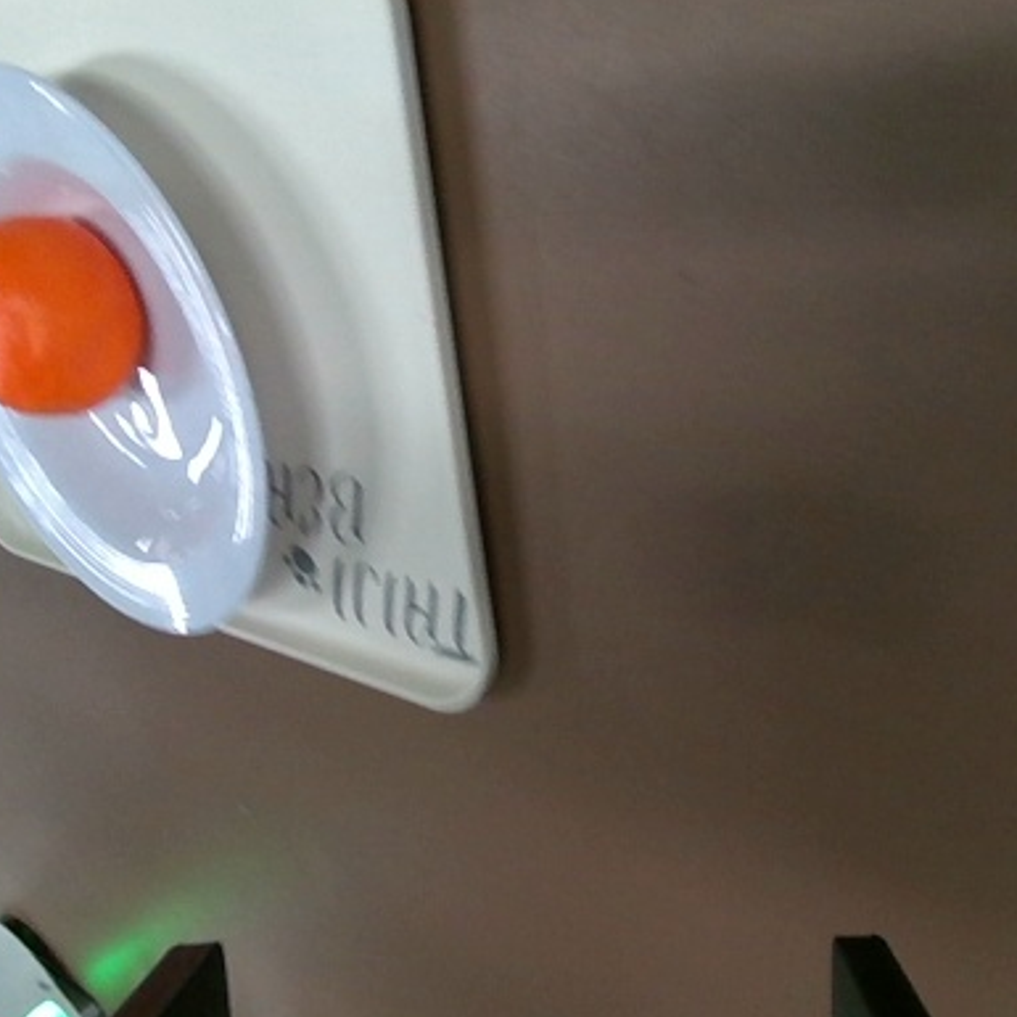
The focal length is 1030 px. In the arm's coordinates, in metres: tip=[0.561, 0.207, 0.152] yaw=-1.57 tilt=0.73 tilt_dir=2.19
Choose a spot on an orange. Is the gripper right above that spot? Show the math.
Orange: pixel (40, 305)
Spot straight below the gripper: (888, 578)
Error right in the picture ≈ -0.300 m
Error up in the picture ≈ 0.041 m
Picture right, in the arm's axes = (cos(yaw), sin(yaw)) = (cos(-1.57), sin(-1.57)) = (0.001, -1.000)
Picture up, in the arm's axes = (-sin(yaw), cos(yaw)) = (1.000, 0.001)
Move = error right · picture right + error up · picture up = -0.300 · (0.001, -1.000) + 0.041 · (1.000, 0.001) = (0.041, 0.300) m
New position = tip + move = (0.561, 0.207) + (0.041, 0.300) = (0.602, 0.507) m
Length of the move = √(0.041² + 0.300²) = 0.303 m
Lined up (within 0.02 m)? 0.303 ≥ 0.02, so no
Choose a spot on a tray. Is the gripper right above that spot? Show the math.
Tray: pixel (244, 67)
Spot straight below the gripper: (888, 578)
Error right in the picture ≈ -0.227 m
Error up in the picture ≈ 0.117 m
Picture right, in the arm's axes = (cos(yaw), sin(yaw)) = (cos(-1.57), sin(-1.57)) = (0.001, -1.000)
Picture up, in the arm's axes = (-sin(yaw), cos(yaw)) = (1.000, 0.001)
Move = error right · picture right + error up · picture up = -0.227 · (0.001, -1.000) + 0.117 · (1.000, 0.001) = (0.117, 0.227) m
New position = tip + move = (0.561, 0.207) + (0.117, 0.227) = (0.678, 0.434) m
Length of the move = √(0.117² + 0.227²) = 0.255 m
Lined up (within 0.02 m)? 0.255 ≥ 0.02, so no
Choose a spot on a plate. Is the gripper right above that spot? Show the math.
Plate: pixel (138, 490)
Spot straight below the gripper: (888, 578)
Error right in the picture ≈ -0.351 m
Error up in the picture ≈ -0.062 m (measured parallel to the ground, though from here the point appears above the landing spot)
Picture right, in the arm's axes = (cos(yaw), sin(yaw)) = (cos(-1.57), sin(-1.57)) = (0.001, -1.000)
Picture up, in the arm's axes = (-sin(yaw), cos(yaw)) = (1.000, 0.001)
Move = error right · picture right + error up · picture up = -0.351 · (0.001, -1.000) + (-0.062) · (1.000, 0.001) = (-0.062, 0.351) m
New position = tip + move = (0.561, 0.207) + (-0.062, 0.351) = (0.499, 0.558) m
Length of the move = √((-0.062)² + 0.351²) = 0.356 m
Lined up (within 0.02 m)? 0.356 ≥ 0.02, so no
